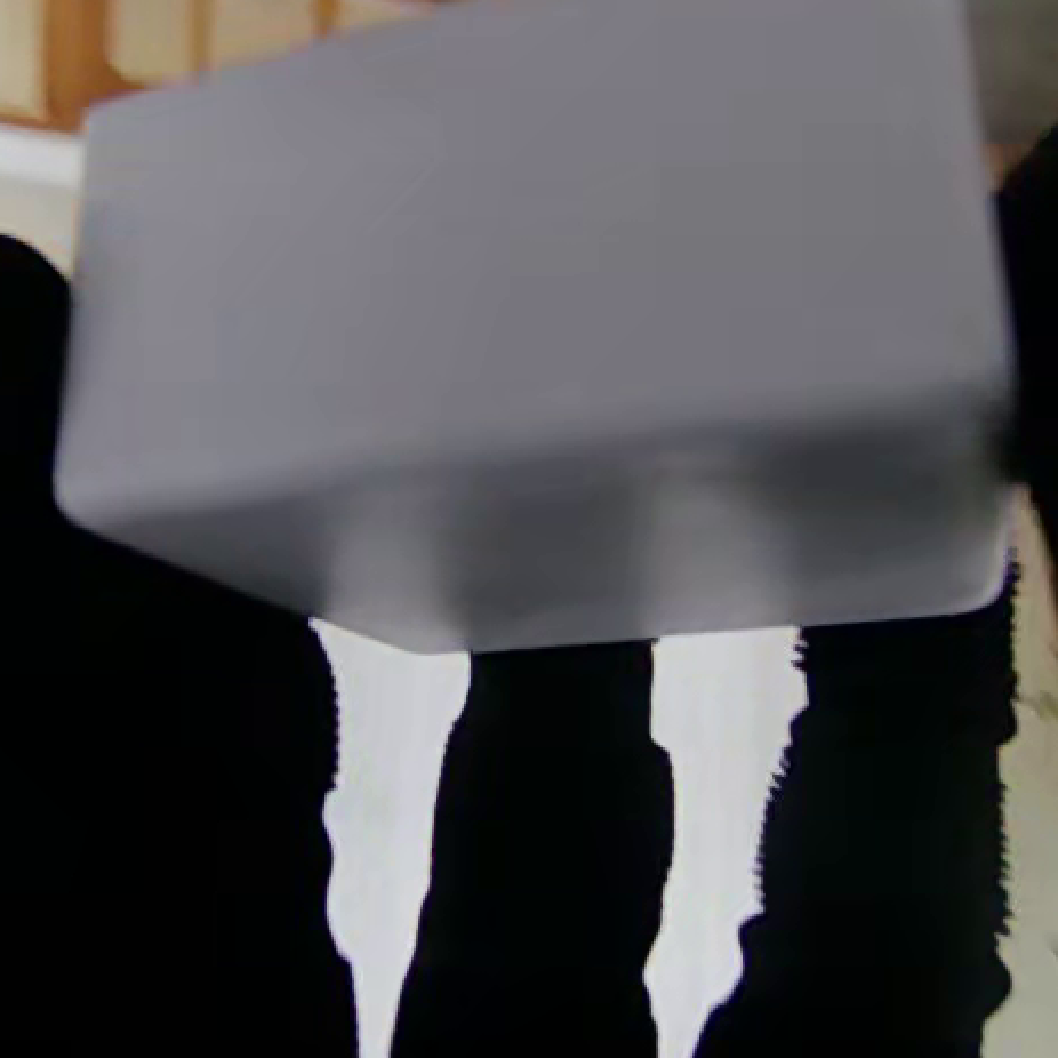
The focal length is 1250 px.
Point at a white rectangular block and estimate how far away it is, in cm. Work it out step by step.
Location: (544, 366)
Edges: (76, 319), (991, 244)
Size in the image = sqrt((991 - 76)^2 + (319 - 244)^2) = 918 px
Actual size ≈ 5.9 cm
Distance from the camera = focal length * actual size / size in the image = 1250 * 5.9 / 918 = 8.0 cm
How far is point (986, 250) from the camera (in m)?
0.069
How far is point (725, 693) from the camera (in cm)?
50.6
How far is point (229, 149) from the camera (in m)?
0.086
